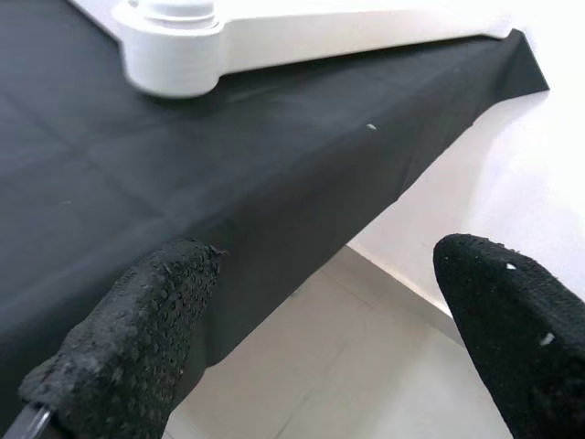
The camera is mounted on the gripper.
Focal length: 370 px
Question: Measure the cloth @ (x=274, y=182) to point (x=294, y=44), straight line. Measure in centimeters. A rough figure will do.
Answer: 12 cm

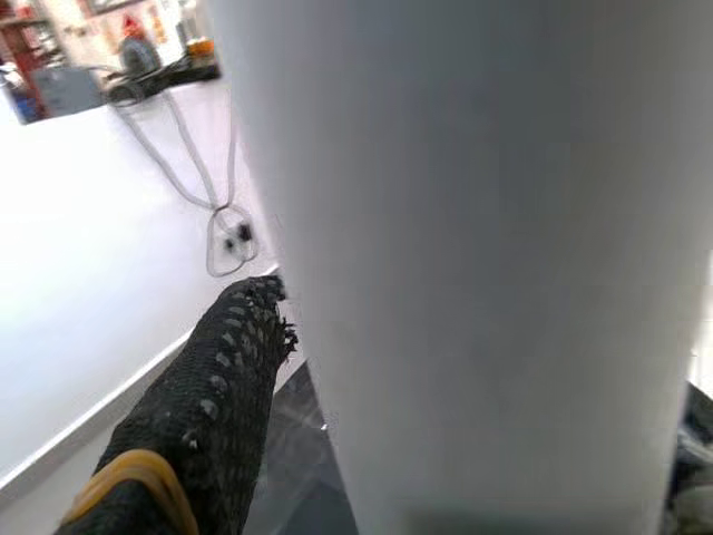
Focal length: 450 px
Question: Measure the leg @ (x=478, y=255) to point (x=227, y=358), straight line. Measure in centimeters. A rough figure will do.
Answer: 5 cm

